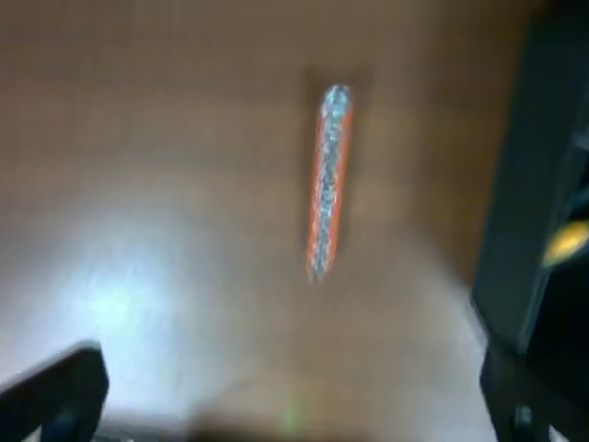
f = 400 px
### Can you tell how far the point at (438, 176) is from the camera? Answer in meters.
0.261 m

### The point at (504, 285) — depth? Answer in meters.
0.229 m

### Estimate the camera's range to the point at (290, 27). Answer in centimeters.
24.6 cm

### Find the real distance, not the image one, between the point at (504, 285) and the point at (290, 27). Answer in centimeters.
20.1 cm

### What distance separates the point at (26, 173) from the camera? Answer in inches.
12.1 in

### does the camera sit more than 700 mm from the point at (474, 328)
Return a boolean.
false

